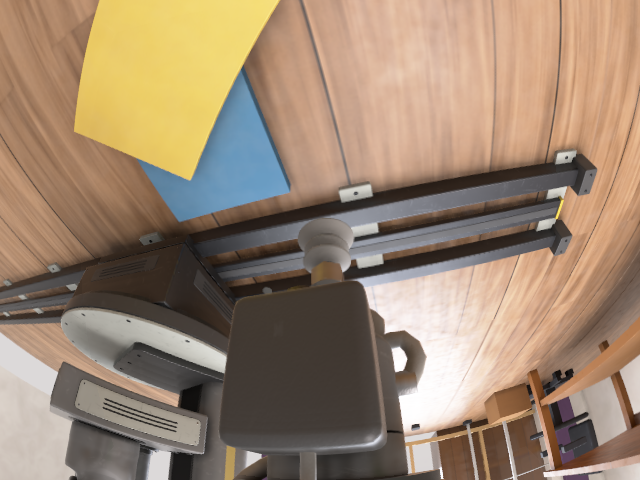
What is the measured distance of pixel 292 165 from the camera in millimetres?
516

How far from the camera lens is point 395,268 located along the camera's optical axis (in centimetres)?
67.3

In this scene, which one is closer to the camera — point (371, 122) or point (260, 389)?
point (260, 389)

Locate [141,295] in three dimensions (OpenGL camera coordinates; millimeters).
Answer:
(-314, -98, -468)

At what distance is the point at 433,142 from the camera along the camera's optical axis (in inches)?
19.07

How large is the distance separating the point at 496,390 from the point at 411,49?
7.747ft

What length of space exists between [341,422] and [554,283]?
1.125 meters

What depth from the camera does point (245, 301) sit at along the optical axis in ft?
0.227

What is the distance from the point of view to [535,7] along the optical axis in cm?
29.2

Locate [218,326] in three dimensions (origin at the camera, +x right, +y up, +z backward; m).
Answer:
(-0.211, -0.180, -0.594)

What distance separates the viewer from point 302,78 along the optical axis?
407 mm

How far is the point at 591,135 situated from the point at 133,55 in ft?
2.782

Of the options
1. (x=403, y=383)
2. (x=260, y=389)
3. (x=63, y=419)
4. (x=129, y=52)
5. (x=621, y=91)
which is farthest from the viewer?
(x=63, y=419)

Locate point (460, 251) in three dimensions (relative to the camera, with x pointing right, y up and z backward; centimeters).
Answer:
(32.5, -2.7, -65.5)

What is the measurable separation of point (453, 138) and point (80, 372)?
74.3cm

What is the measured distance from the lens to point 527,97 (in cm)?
40.8

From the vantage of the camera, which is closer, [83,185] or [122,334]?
[122,334]

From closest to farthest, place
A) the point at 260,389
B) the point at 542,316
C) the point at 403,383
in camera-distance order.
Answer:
the point at 260,389, the point at 403,383, the point at 542,316

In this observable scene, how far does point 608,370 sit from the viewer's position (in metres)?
1.087

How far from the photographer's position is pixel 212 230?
1.989ft

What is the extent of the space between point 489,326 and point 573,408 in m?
3.436

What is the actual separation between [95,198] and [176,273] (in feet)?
0.944
